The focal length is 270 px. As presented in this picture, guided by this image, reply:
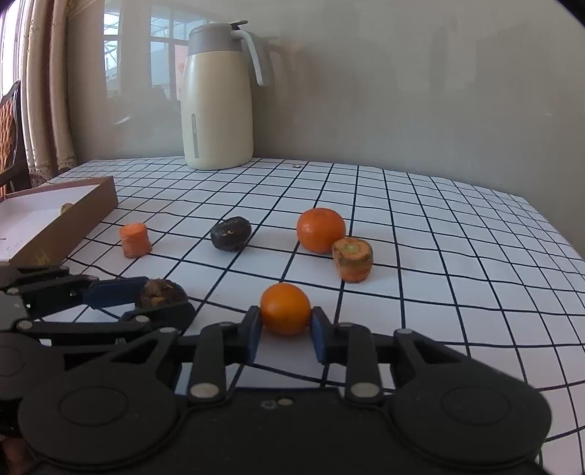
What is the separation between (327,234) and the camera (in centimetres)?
22.3

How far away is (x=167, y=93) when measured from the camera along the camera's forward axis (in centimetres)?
51.2

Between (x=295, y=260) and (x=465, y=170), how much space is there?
0.44m

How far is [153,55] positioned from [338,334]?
27.43 inches

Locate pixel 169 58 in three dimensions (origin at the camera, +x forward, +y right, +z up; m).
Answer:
(0.464, -0.268, 0.431)

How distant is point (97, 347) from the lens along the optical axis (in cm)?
8.5

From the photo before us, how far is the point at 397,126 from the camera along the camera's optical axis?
0.44 meters

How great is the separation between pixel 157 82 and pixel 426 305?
0.68 m

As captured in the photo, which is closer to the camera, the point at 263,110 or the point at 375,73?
the point at 375,73

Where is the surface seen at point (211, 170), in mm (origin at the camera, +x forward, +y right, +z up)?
(454, -133, 137)

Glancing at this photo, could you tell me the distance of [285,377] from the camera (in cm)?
13.8

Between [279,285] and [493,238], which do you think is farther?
[493,238]

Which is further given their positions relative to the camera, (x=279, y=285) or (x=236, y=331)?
(x=279, y=285)

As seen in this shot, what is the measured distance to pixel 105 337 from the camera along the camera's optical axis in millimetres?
97

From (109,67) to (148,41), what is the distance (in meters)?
0.16

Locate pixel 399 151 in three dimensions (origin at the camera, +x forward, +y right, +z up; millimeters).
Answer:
(463, 213, 185)

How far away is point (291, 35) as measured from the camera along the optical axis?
0.40m

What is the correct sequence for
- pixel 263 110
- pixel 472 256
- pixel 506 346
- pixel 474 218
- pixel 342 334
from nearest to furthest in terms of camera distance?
1. pixel 342 334
2. pixel 506 346
3. pixel 472 256
4. pixel 474 218
5. pixel 263 110

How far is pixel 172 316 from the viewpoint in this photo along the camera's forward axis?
0.489 ft

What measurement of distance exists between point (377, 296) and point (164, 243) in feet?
0.67

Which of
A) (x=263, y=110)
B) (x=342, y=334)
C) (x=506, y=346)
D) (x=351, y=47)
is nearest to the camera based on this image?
(x=342, y=334)

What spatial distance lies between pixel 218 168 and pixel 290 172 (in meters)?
0.13

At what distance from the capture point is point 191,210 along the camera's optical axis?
1.049ft
